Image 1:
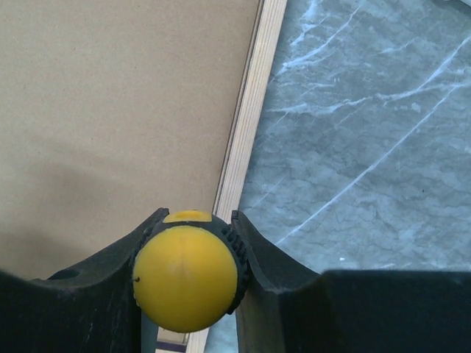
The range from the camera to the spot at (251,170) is 0.257 metres.
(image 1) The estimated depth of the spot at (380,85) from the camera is 0.250 metres.
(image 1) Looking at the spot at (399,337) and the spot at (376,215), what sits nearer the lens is the spot at (399,337).
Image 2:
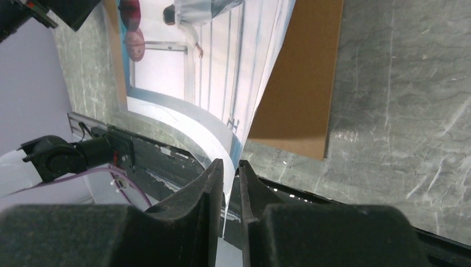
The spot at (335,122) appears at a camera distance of 0.210 metres.
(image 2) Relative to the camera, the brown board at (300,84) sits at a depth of 0.219 metres.
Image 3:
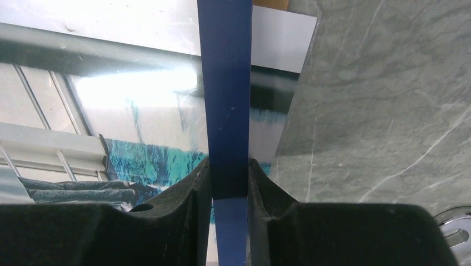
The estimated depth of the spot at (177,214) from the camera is 0.064 metres.
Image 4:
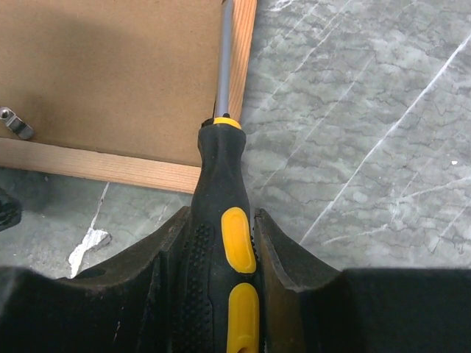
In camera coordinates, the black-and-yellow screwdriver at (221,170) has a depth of 0.122 metres.
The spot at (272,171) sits 0.202 metres from the camera.
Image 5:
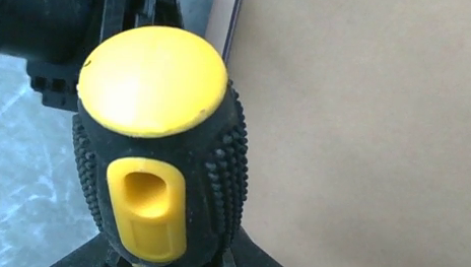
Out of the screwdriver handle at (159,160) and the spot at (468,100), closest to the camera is the screwdriver handle at (159,160).
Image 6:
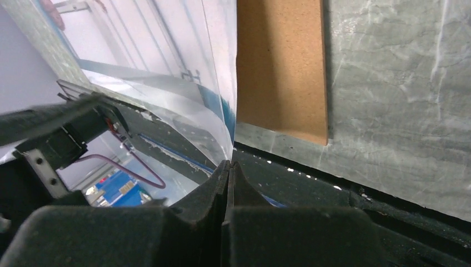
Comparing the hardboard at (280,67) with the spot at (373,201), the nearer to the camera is the hardboard at (280,67).
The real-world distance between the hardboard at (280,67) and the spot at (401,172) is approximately 0.086 metres.
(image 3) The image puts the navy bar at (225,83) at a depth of 0.103 metres.
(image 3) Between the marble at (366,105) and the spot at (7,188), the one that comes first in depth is the marble at (366,105).
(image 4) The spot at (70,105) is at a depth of 0.179 metres.
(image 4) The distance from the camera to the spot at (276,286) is 0.075 metres.
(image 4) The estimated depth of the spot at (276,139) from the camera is 0.203 metres.
